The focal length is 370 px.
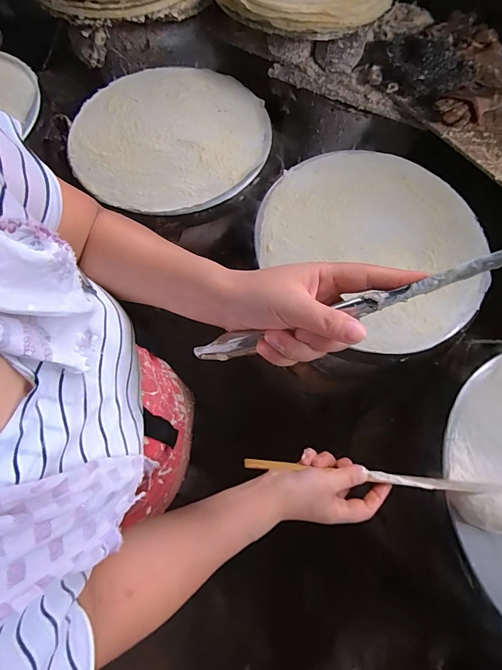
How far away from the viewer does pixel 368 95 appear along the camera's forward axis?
0.684 m

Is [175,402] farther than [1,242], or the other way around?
[175,402]

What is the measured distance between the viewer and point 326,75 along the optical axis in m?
0.695

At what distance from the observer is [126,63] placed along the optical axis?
0.779 m

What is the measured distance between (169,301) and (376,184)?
471 millimetres

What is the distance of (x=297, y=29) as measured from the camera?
0.596 meters

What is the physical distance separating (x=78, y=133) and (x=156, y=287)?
1.736ft

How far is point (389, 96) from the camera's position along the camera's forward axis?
0.671 meters

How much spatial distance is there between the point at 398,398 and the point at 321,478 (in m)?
0.408

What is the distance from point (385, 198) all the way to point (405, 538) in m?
0.572

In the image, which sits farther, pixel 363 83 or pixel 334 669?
pixel 334 669

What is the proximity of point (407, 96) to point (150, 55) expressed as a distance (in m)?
0.570

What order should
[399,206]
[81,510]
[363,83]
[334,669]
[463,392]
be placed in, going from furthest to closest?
[334,669] → [363,83] → [399,206] → [463,392] → [81,510]

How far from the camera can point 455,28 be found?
27.28 inches

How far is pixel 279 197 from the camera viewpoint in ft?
1.973

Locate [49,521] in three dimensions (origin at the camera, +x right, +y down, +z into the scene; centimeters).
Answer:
(-11.4, 10.3, 22.9)

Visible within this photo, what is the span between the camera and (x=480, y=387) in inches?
19.87

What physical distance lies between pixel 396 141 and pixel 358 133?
0.280 feet

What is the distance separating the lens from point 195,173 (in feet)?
2.005

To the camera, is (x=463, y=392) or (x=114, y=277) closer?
(x=114, y=277)

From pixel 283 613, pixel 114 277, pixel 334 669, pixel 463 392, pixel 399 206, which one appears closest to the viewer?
pixel 114 277

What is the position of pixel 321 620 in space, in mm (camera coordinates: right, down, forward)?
(196, 757, 1128)

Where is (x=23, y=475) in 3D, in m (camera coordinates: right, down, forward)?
(-0.132, 0.077, 0.229)
